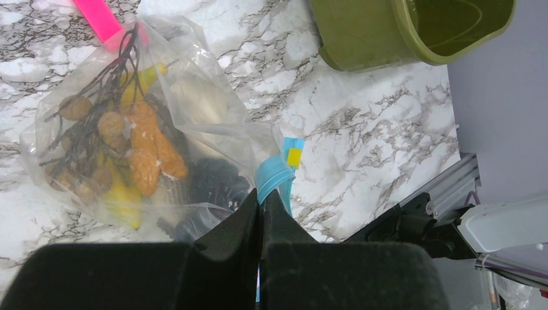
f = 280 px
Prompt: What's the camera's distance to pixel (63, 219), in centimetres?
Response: Roughly 28.4 cm from the viewpoint.

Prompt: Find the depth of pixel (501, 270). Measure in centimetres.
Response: About 69.6 cm.

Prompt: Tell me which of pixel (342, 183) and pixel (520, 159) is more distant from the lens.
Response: Pixel (520, 159), it's more distant.

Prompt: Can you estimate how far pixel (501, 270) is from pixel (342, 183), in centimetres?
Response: 55.6 cm or so.

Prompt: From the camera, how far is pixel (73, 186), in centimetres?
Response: Approximately 27.7 cm.

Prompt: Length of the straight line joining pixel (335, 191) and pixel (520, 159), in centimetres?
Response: Estimated: 46.6 cm.

